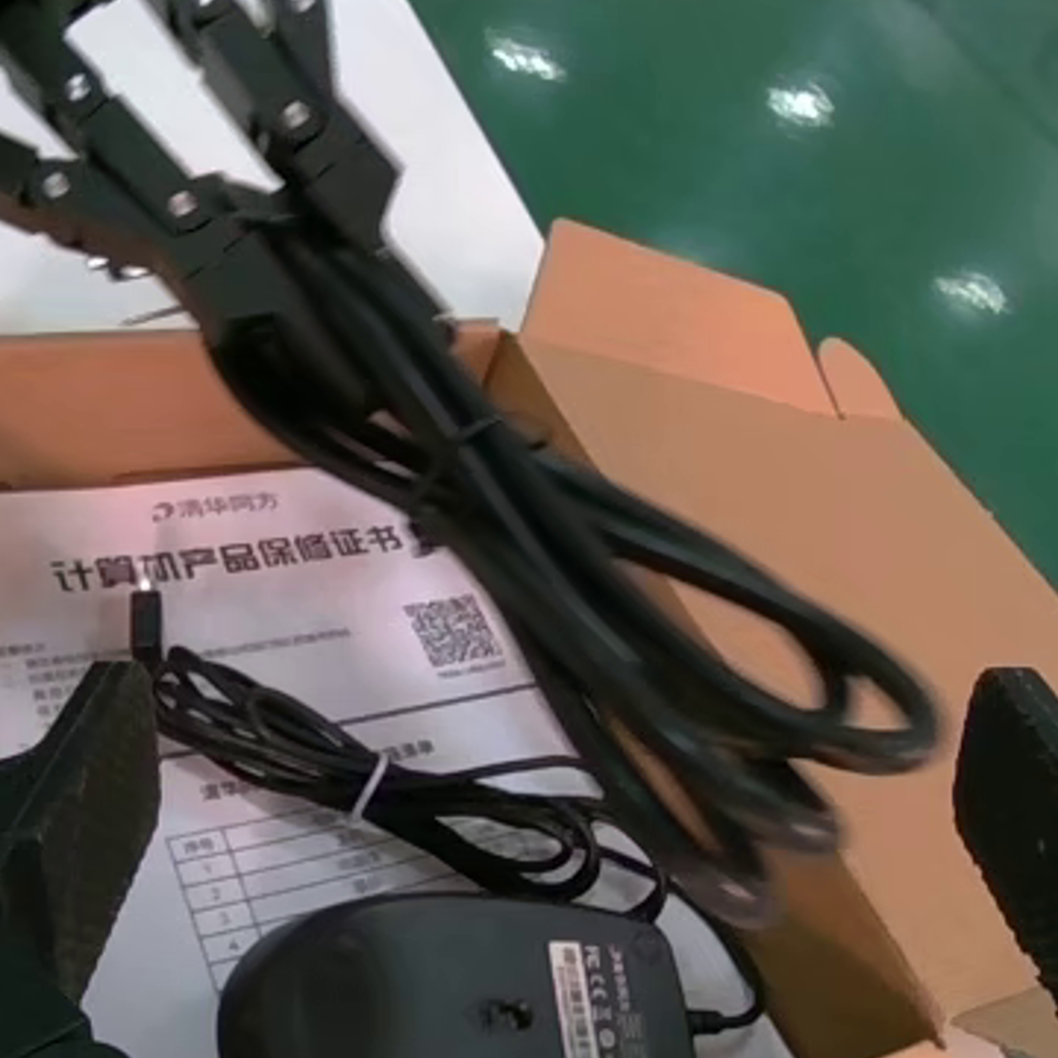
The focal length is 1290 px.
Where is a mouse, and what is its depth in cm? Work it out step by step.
Pixel: (451, 1027)
Edges: (218, 1043), (692, 1043)
Span in pixels = 692 - 218 = 474 px
Real span ≈ 9.5 cm
Depth = focal length · real span / span in pixels = 1290 · 9.5 / 474 = 25.9 cm
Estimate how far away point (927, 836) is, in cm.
30.7
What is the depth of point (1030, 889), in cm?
13.2
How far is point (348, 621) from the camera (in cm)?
34.4
